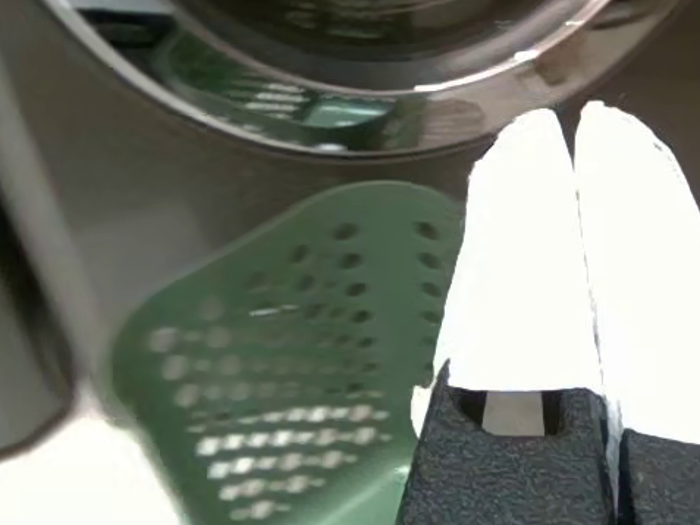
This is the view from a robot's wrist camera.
Work out how far point [79, 128] is from the camera's viewpoint. Report lengths in millimeters. A rough figure will do. Answer in JSON.
Answer: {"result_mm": 707}
Note to self: check how much farther point [0, 483] is from the camera than point [223, 277]. Report lengths in millimeters. A rough figure will do. Answer in JSON.
Answer: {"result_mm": 255}
I'd like to know the distance between point [225, 273] and point [0, 483]. Report lengths in millimeters. A rough figure will do. Answer in JSON.
Answer: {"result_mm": 394}
